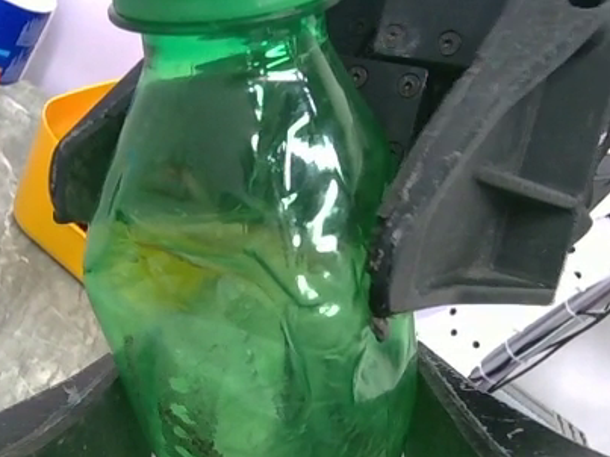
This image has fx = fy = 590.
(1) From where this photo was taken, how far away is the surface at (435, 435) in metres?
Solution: About 0.103 m.
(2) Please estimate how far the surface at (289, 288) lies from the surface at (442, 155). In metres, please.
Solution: ~0.031 m
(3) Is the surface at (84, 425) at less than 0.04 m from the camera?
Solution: No
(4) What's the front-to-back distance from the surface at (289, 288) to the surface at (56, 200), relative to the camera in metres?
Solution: Approximately 0.023 m.
